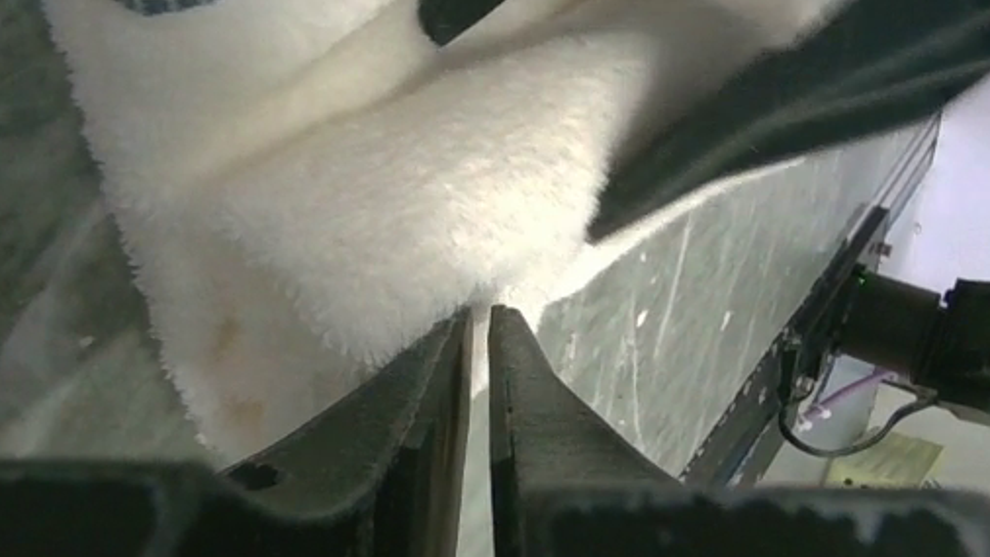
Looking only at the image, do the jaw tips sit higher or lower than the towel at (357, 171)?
Lower.
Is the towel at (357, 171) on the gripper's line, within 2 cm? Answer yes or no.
No.
